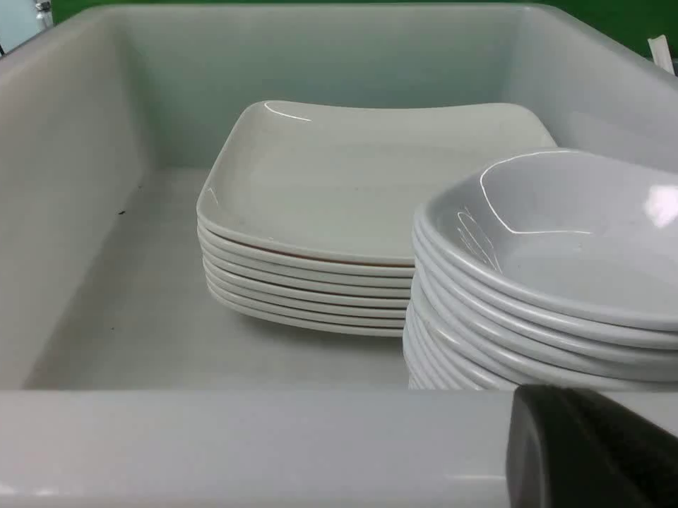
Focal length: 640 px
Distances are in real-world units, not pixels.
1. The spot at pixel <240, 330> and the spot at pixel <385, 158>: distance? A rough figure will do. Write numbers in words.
Seventeen centimetres
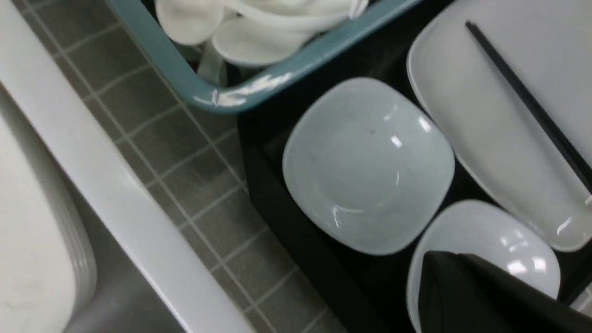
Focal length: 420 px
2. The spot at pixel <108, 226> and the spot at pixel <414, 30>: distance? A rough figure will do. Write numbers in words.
Thirty-one centimetres
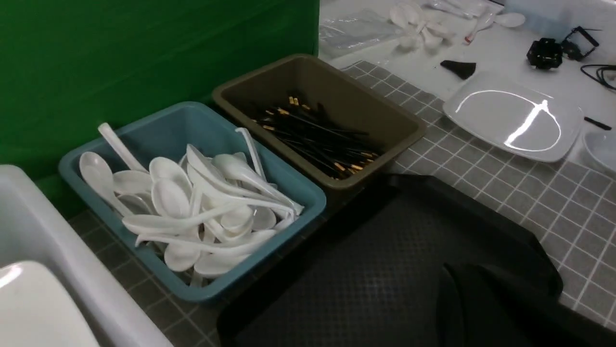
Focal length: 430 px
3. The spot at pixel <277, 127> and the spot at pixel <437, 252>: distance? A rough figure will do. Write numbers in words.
Thirty-four centimetres
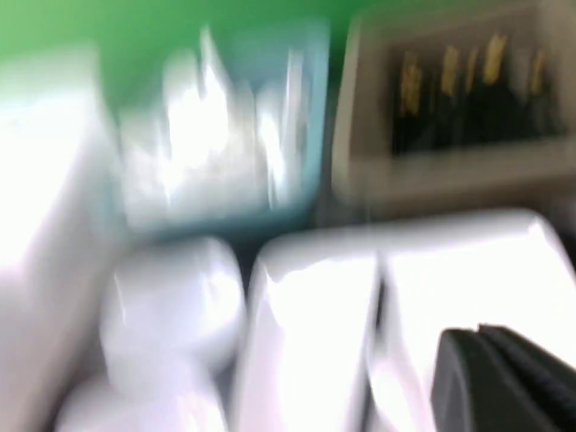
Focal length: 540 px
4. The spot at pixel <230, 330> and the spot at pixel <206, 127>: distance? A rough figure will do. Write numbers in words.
Twenty-six centimetres
